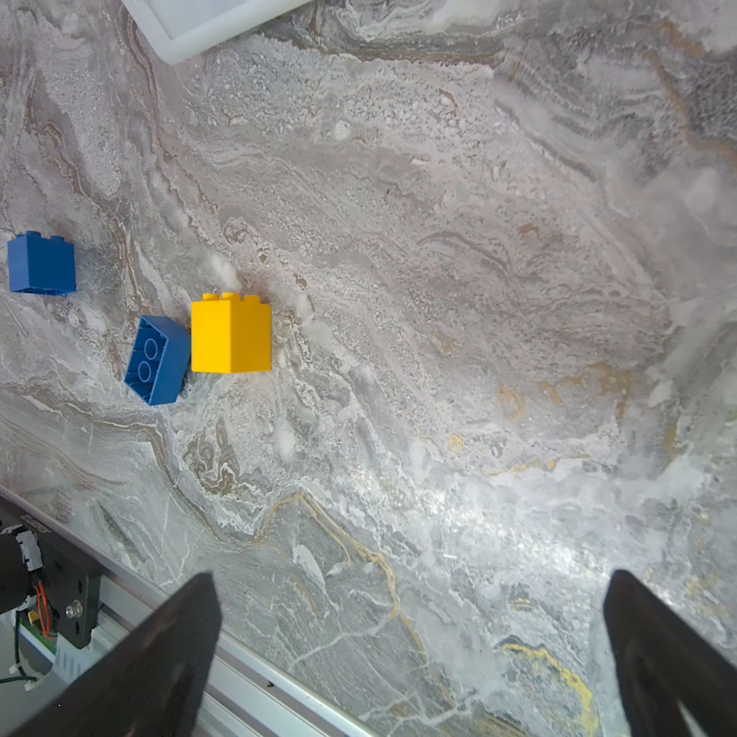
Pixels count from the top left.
If the yellow brick at pixel x=230, y=320 started tipping sideways toward the blue lego at pixel x=42, y=272, which side of the yellow brick at pixel x=230, y=320, right or left as the camera sees it, would need a brace?

left

Scanning the photo from right to left, which object comes up first: the yellow brick at pixel x=230, y=320 or the blue lego at pixel x=42, y=272?

the yellow brick

Suppose a grasp at the current spot misses the blue studded plastic brick at pixel x=161, y=357. Seen from the camera, which side of the empty grasp is the blue studded plastic brick at pixel x=161, y=357 on, left or right?

left

